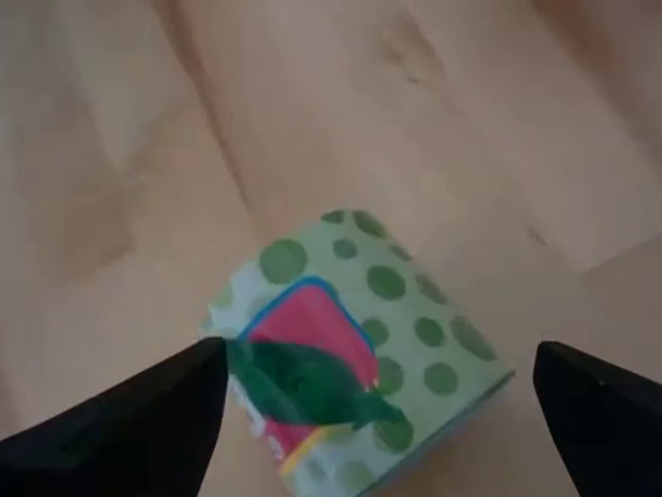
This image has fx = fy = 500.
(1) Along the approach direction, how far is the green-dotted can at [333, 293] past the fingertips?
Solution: 0.9 cm.
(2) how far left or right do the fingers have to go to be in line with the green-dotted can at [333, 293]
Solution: 1.3 cm left.
